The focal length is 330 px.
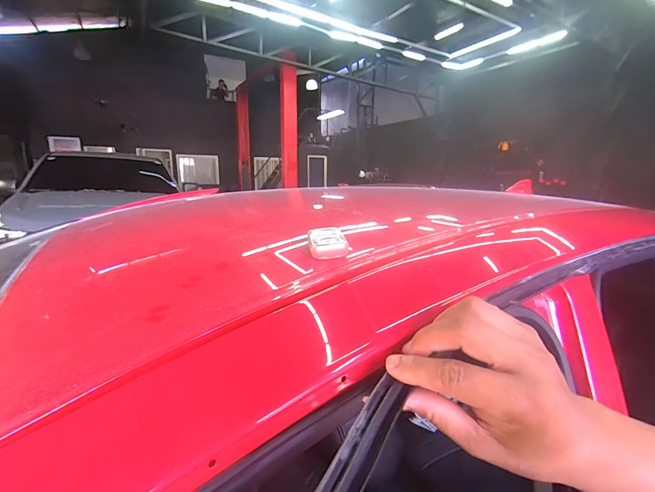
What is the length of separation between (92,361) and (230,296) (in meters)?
0.104

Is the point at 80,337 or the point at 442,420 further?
the point at 80,337

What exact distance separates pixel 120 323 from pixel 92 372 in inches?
2.29

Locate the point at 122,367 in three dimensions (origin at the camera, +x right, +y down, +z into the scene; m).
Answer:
(-0.137, 0.081, 0.221)

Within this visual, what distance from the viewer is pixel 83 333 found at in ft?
0.866

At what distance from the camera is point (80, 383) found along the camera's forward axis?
209 millimetres

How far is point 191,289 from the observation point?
30.5 cm

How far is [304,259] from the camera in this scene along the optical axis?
1.128 feet

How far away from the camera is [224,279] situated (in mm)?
320

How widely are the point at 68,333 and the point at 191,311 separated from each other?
10.1 centimetres

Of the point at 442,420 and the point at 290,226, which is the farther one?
the point at 290,226

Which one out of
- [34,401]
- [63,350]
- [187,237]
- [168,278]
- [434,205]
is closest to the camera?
[34,401]

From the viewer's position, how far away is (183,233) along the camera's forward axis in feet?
1.622

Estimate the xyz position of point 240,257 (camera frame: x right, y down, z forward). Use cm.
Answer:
(-9.7, 1.3, 36.7)

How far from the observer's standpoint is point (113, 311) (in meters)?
0.287

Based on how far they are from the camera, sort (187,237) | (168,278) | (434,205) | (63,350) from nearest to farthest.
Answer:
(63,350) < (168,278) < (187,237) < (434,205)

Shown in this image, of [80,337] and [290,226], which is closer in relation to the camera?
[80,337]

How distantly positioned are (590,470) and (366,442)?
0.496 feet

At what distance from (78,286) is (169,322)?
163mm

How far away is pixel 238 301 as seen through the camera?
11.00 inches

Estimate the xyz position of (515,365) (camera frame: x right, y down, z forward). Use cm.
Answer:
(11.5, 7.3, 20.1)

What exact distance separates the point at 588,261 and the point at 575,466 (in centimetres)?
33.4

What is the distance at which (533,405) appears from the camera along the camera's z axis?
188mm
